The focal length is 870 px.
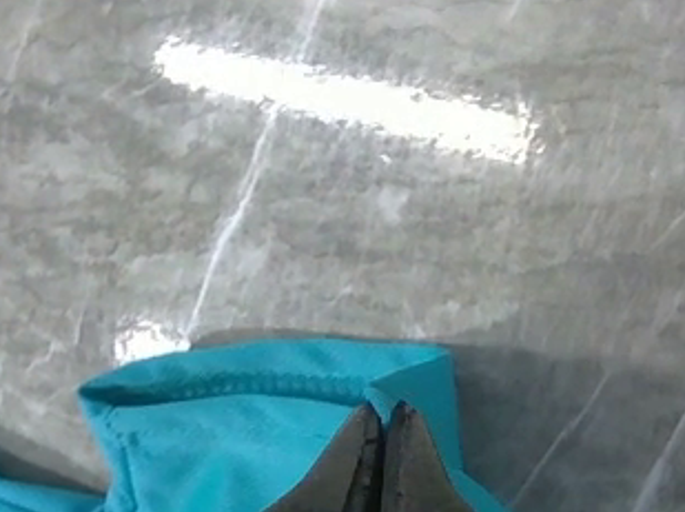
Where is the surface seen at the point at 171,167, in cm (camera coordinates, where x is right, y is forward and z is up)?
(-4.2, 22.4, 2.2)

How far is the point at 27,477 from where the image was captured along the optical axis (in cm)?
26.1

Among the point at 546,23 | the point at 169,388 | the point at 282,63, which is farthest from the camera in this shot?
the point at 169,388

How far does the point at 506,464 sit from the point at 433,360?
3.0 cm

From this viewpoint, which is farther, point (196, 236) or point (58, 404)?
point (58, 404)

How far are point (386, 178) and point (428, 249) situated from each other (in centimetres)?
1.9

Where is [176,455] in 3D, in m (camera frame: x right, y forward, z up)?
(-0.043, 0.228, -0.052)

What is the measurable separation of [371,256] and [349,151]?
0.079ft

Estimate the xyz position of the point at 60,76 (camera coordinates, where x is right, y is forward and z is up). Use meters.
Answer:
(-0.072, 0.236, 0.046)

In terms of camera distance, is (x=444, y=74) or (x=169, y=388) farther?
(x=169, y=388)

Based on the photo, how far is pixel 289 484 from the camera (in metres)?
0.214

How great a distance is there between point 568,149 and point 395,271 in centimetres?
4.8

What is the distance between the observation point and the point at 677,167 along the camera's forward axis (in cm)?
17.0

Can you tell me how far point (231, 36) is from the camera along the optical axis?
21.2cm

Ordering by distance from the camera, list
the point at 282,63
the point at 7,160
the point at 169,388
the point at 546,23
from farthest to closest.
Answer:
the point at 7,160 > the point at 169,388 > the point at 282,63 > the point at 546,23

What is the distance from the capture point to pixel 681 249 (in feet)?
0.560

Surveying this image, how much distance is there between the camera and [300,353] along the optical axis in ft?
0.692

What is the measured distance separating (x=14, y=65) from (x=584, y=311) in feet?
0.535

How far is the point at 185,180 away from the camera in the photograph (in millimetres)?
223

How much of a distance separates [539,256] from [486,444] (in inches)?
1.77

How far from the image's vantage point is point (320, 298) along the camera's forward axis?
210mm

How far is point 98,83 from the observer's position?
0.231m

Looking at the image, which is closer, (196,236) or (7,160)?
(196,236)
